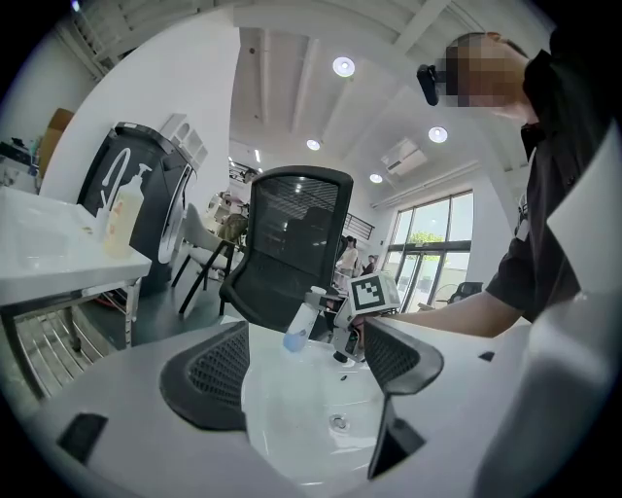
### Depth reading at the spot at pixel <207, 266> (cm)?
Around 90.0 centimeters.

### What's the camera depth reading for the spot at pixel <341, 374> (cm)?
Around 31.1 centimeters.

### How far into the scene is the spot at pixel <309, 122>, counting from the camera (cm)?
Around 477.4 centimeters.

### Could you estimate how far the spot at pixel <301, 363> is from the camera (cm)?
Around 30.9 centimeters.

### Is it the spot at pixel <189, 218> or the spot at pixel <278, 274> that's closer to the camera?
The spot at pixel <278, 274>.

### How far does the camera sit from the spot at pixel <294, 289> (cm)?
Around 50.5 centimeters.

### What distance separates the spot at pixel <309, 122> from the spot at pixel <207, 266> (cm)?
Around 654.8 centimeters.

